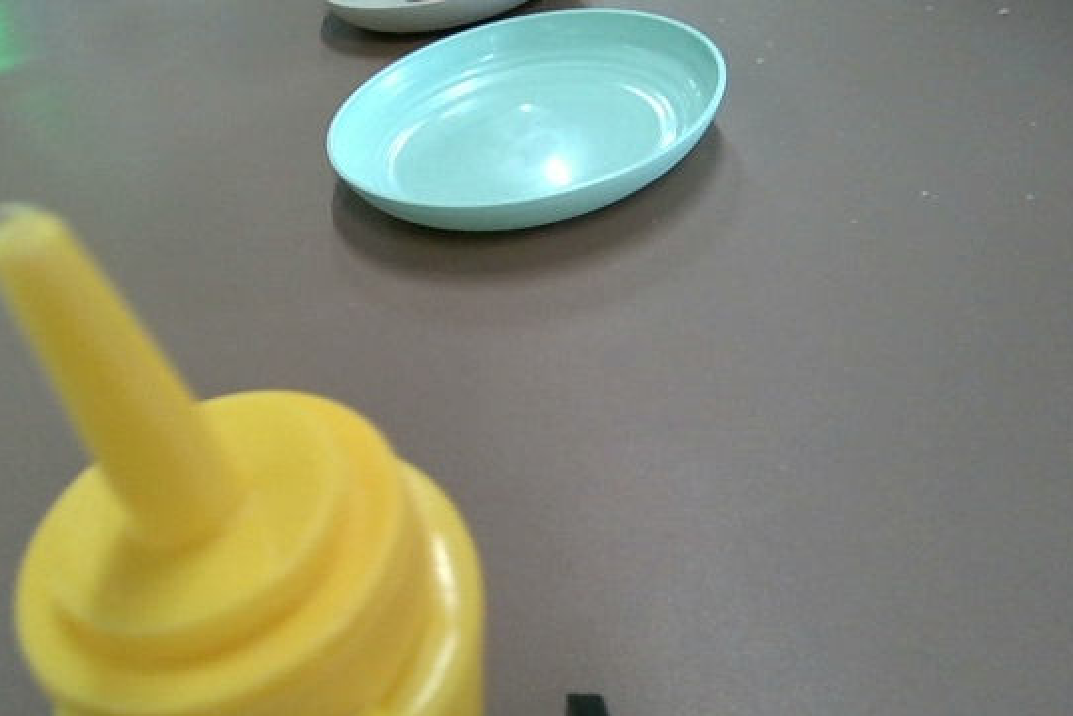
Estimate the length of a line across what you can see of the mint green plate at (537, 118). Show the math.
Actual size ~ 19.2 cm
Opposite edges: (336, 169), (725, 72)
Size in pixels = sqrt((725 - 336)**2 + (169 - 72)**2) = 401 px
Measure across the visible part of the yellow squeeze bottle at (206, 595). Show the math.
Actual size ~ 4.3 cm
Opposite edges: (26, 654), (458, 514)
Size in pixels = sqrt((458 - 26)**2 + (654 - 514)**2) = 454 px
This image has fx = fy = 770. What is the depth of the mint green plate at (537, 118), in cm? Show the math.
Distance = focal length * actual size / size in pixels = 770 * 19.2 / 401 = 36.9 cm
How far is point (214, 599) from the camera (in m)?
0.06
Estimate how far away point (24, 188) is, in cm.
48.9
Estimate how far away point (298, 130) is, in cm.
46.6
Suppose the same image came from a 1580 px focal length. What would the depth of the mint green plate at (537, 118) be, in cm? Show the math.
Distance = focal length * actual size / size in pixels = 1580 * 19.2 / 401 = 75.7 cm
